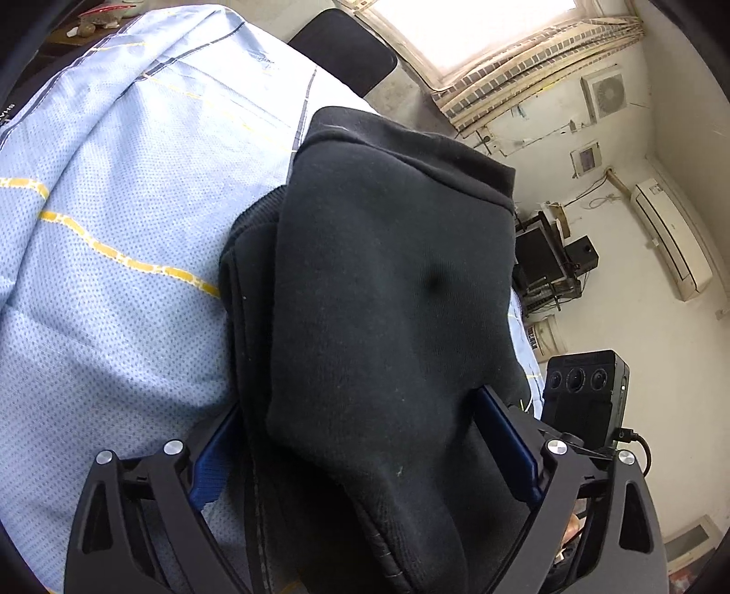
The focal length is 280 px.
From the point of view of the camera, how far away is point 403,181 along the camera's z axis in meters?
0.120

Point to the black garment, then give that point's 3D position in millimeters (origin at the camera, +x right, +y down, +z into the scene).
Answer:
(388,292), at (8, -6, 103)

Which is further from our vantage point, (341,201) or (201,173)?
(201,173)

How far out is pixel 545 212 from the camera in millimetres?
1502

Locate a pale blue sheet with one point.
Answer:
[114,205]

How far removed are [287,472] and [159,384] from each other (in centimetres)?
6.1

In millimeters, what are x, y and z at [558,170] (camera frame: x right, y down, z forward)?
(1310, -950, 1408)

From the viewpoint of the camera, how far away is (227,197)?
152 millimetres

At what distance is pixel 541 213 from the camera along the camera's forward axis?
5.168 ft

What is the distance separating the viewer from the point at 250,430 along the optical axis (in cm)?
9.2

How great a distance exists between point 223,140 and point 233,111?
5.3 cm

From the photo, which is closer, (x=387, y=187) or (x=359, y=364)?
(x=359, y=364)

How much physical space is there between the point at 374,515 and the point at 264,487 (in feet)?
0.146

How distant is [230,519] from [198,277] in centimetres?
11.5

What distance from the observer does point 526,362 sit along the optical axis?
0.577 meters

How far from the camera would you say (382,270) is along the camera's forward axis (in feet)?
0.339

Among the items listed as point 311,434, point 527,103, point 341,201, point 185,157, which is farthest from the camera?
point 527,103

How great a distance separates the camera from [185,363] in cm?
10.0

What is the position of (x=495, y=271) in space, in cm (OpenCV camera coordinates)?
(6.5, -2.0, 13.0)
